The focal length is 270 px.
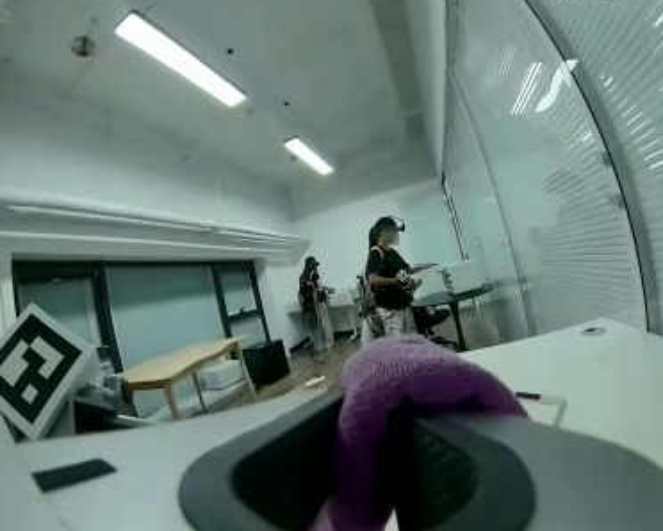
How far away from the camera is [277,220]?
500.4cm

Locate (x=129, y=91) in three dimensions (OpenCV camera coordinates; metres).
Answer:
(-2.163, -1.767, 2.189)

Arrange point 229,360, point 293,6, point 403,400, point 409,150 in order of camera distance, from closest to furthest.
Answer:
point 403,400
point 293,6
point 229,360
point 409,150

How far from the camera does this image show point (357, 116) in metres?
3.71

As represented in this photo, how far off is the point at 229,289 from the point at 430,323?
9.731 feet

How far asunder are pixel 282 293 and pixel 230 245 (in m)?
1.48

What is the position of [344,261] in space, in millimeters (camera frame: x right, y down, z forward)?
(246, -80, 4987)

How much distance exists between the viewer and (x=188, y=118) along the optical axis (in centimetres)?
288.7

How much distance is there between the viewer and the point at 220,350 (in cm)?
228.0

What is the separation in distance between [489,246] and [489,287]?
0.35 metres

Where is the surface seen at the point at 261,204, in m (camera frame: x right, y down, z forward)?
(-1.259, -1.080, 4.669)

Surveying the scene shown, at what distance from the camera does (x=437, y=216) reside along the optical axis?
14.491ft

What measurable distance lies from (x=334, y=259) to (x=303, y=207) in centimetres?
123.3

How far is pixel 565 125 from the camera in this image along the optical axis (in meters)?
0.56

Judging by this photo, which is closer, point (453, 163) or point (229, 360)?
point (453, 163)

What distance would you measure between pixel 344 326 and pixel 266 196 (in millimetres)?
2818

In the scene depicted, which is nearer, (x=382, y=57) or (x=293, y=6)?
(x=293, y=6)

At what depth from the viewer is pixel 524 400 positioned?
0.975ft

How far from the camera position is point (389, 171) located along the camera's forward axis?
474.6 cm

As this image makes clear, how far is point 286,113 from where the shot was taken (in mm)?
3242

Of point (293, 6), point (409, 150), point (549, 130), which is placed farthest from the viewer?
point (409, 150)

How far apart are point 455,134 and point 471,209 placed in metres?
0.75
